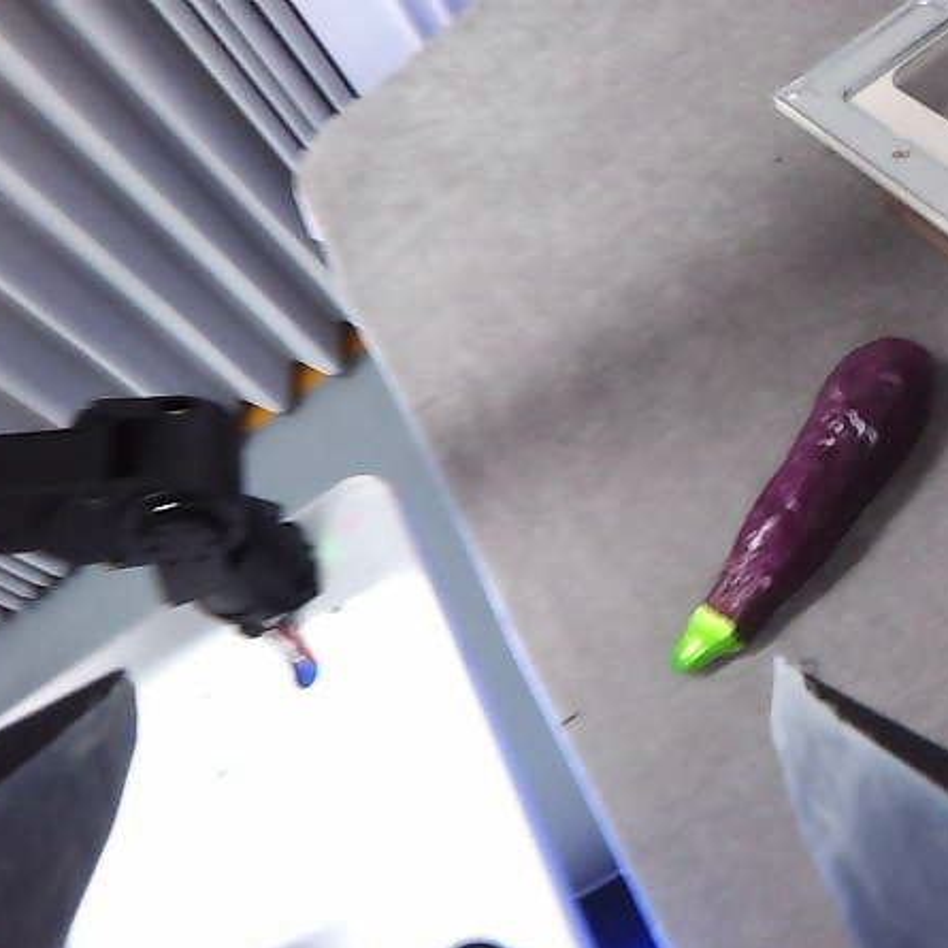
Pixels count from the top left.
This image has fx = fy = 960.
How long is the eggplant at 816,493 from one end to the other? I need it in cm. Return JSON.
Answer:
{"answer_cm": 15.3}
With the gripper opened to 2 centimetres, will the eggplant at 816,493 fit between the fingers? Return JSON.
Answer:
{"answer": false}
